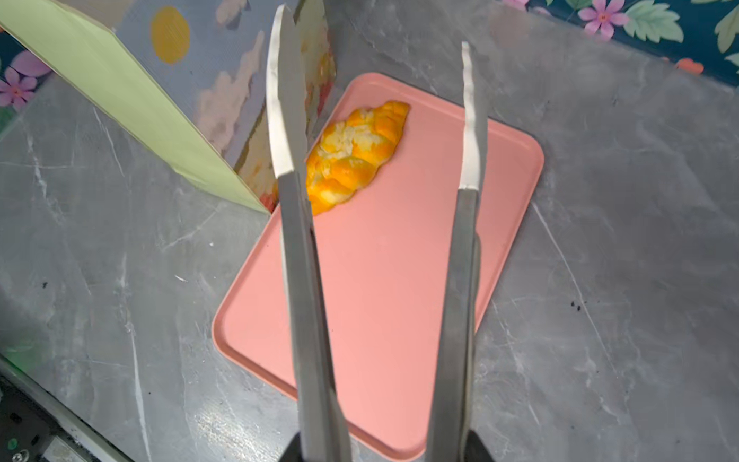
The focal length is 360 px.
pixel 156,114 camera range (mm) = 289
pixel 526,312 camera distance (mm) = 387
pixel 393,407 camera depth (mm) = 368
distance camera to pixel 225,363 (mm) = 404
